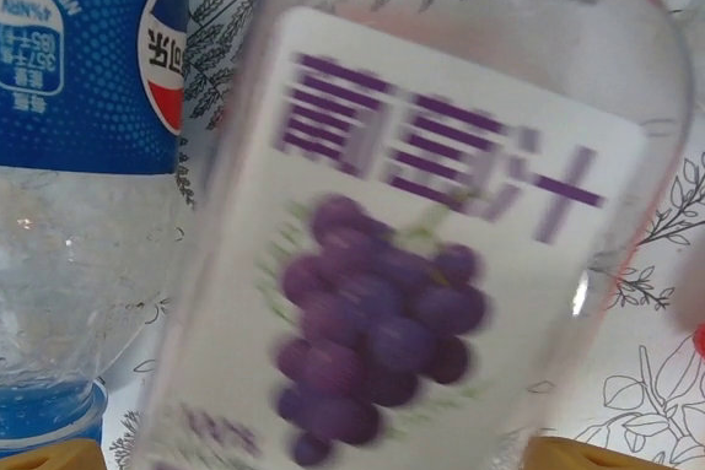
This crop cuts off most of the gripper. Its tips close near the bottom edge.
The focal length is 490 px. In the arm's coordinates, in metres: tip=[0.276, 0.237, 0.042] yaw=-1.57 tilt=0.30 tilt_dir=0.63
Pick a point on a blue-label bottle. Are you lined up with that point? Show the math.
Blue-label bottle: pixel (42, 118)
Where the gripper would land: (316, 464)
Error right in the picture ~ -0.036 m
Error up in the picture ~ 0.063 m
Picture right, in the arm's axes = (cos(yaw), sin(yaw)) = (cos(-1.57), sin(-1.57)) = (0.001, -1.000)
Picture up, in the arm's axes = (-sin(yaw), cos(yaw)) = (1.000, 0.001)
Move = error right * picture right + error up * picture up = -0.036 * (0.001, -1.000) + 0.063 * (1.000, 0.001) = (0.063, 0.036) m
New position = tip + move = (0.276, 0.237) + (0.063, 0.036) = (0.339, 0.273) m
Length of the move = sqrt(0.063**2 + 0.036**2) = 0.073 m
Lined up (within 0.02 m)? 0.073 >= 0.02, so no
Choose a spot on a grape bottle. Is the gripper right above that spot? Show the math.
Grape bottle: pixel (373, 314)
Where the gripper would land: (316, 464)
Error right in the picture ~ 0.011 m
Error up in the picture ~ 0.034 m
Picture right, in the arm's axes = (cos(yaw), sin(yaw)) = (cos(-1.57), sin(-1.57)) = (0.001, -1.000)
Picture up, in the arm's axes = (-sin(yaw), cos(yaw)) = (1.000, 0.001)
Move = error right * picture right + error up * picture up = 0.011 * (0.001, -1.000) + 0.034 * (1.000, 0.001) = (0.034, -0.011) m
New position = tip + move = (0.276, 0.237) + (0.034, -0.011) = (0.310, 0.226) m
Length of the move = sqrt(0.034**2 + (-0.011)**2) = 0.036 m
Lined up (within 0.02 m)? 0.036 >= 0.02, so no
